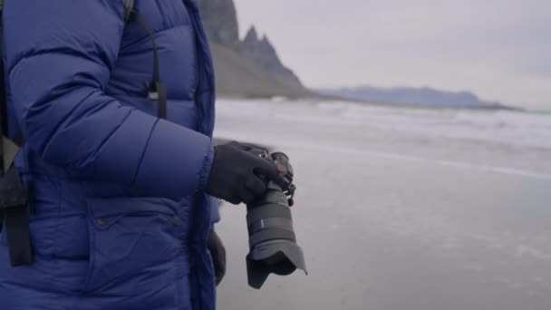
Distance, the jacket pocket at x=135, y=243 to the camera at x=274, y=227? -> I'd say 0.25 m.
Width across the jacket pocket, please. -> Somewhere near 0.17 m.
How do the camera and the lens zoom ring compare in size? Which is bigger? -> The camera is bigger in reality.
the black glove at x=240, y=173 how wide -> Roughly 0.12 m.
